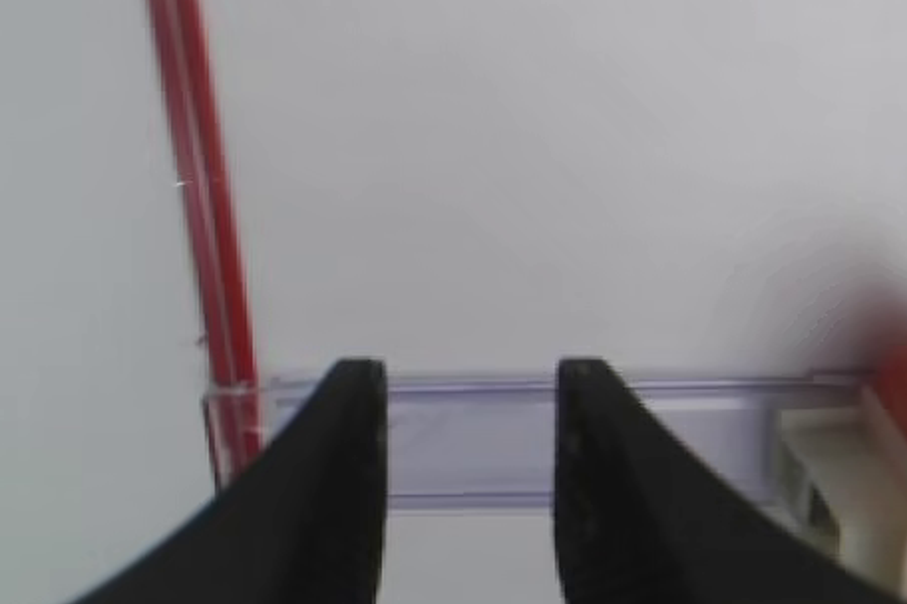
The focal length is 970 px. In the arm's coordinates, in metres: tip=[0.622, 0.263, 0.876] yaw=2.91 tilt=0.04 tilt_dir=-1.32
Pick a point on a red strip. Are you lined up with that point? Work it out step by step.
Red strip: at (231, 299)
Going straight down, the gripper lands at: (473, 180)
Offset right in the image ≈ -0.057 m
Offset up in the image ≈ -0.030 m
Image right, in the arm's axes = (cos(yaw), sin(yaw)) = (cos(2.91), sin(2.91)) = (-0.973, 0.230)
Image up, in the arm's axes = (-sin(yaw), cos(yaw)) = (-0.230, -0.973)
Move = offset right · image right + offset up · image up = -0.057 · (-0.973, 0.230) + (-0.030) · (-0.230, -0.973) = (0.062, 0.016) m
New position = tip + move = (0.622, 0.263) + (0.062, 0.016) = (0.684, 0.279) m
Distance to move = √(0.062² + 0.016²) = 0.064 m
Lined up (within 0.02 m)? 0.064 ≥ 0.02, so no
